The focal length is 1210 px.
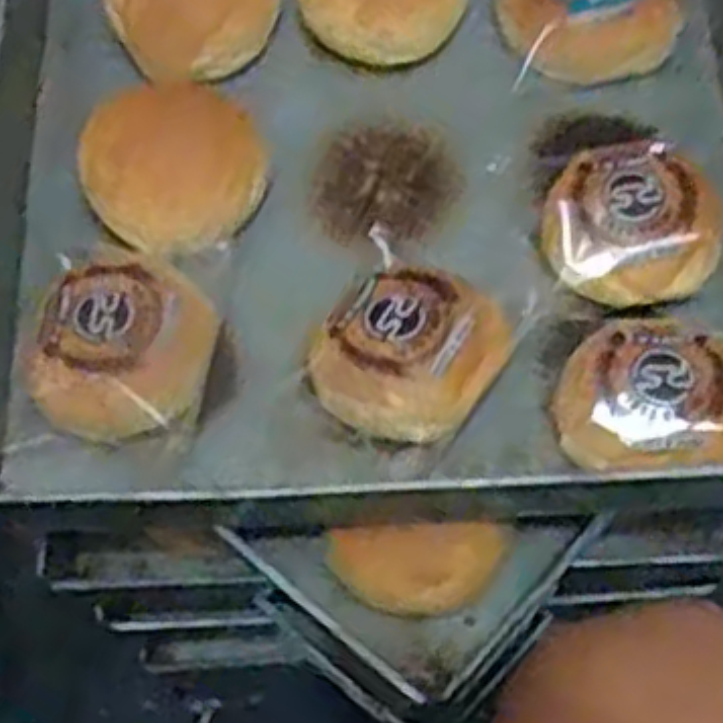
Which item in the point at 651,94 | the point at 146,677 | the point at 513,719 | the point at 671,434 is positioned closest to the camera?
the point at 513,719

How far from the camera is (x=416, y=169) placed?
2.255ft

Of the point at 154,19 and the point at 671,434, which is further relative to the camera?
the point at 154,19

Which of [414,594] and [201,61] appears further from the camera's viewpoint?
[201,61]

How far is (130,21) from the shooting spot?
2.253 feet

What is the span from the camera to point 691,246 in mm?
624

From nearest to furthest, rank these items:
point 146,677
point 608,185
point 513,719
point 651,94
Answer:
point 513,719, point 608,185, point 651,94, point 146,677

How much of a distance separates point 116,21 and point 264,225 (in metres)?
0.141

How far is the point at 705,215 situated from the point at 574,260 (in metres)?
0.072

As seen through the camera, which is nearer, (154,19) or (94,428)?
(94,428)

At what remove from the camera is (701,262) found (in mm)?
627

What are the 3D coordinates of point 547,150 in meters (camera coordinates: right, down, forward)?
(0.105, -0.118, 0.683)

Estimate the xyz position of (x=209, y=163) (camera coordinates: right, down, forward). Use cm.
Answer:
(-8.0, -10.4, 64.4)

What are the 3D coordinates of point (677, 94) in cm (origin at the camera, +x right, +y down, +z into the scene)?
(18.2, -15.4, 69.8)

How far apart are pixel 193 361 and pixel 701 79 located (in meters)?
0.339

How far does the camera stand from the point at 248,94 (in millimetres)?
717

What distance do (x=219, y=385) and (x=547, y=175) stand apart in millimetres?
218

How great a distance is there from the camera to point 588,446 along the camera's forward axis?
1.939 feet

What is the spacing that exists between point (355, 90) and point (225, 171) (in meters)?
0.106

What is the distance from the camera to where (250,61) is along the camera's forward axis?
0.721 metres

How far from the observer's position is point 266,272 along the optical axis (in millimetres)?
660

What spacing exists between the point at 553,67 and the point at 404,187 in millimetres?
108

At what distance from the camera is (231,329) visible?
630 mm
